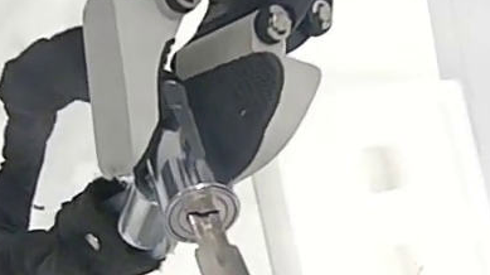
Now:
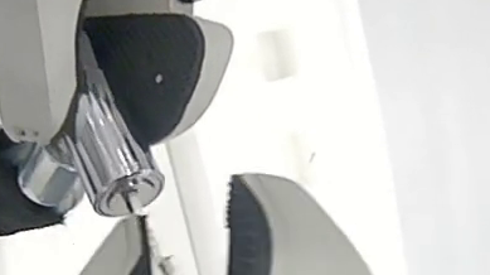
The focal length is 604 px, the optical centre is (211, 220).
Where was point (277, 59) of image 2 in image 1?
[384, 173]
